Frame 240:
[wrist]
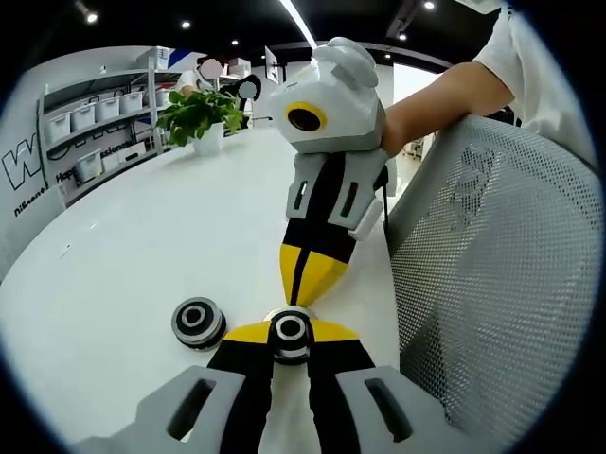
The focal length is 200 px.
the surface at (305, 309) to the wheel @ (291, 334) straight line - 2.2 cm
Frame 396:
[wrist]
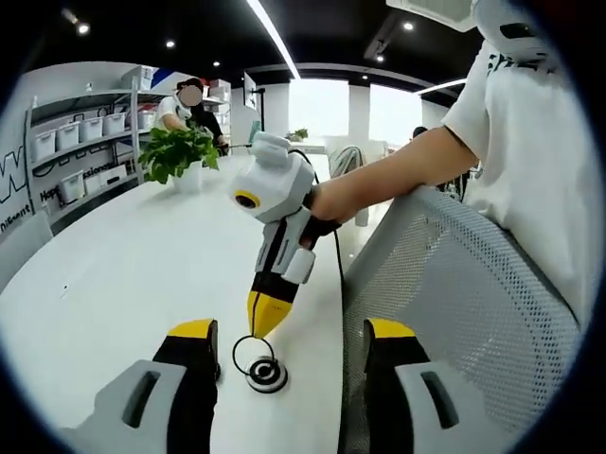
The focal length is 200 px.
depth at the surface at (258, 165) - 17.7 cm
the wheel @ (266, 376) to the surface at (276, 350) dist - 4.8 cm
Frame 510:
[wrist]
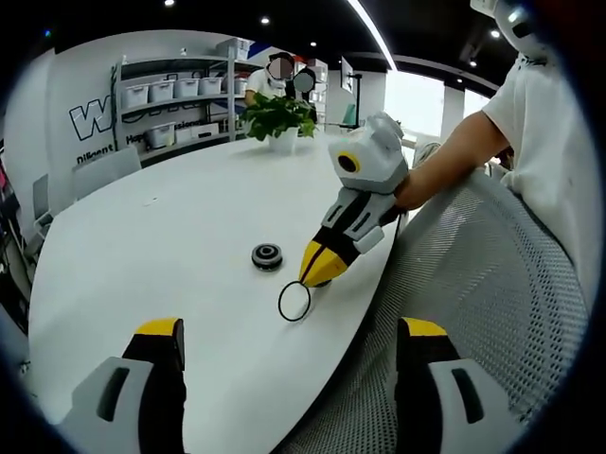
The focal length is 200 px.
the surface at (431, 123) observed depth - 393.1 cm
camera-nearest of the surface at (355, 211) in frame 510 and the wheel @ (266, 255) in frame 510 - the surface at (355, 211) in frame 510
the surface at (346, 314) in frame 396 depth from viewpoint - 28.1 cm
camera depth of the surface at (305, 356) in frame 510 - 17.4 cm
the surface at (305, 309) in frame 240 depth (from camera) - 13.8 cm
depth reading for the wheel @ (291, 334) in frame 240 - 12.4 cm
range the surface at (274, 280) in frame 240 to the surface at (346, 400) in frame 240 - 14.4 cm
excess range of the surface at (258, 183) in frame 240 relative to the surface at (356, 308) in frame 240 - 24.1 cm
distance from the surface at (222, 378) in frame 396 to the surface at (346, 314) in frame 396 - 19.8 cm
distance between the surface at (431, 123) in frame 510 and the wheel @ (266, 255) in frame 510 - 588.7 cm
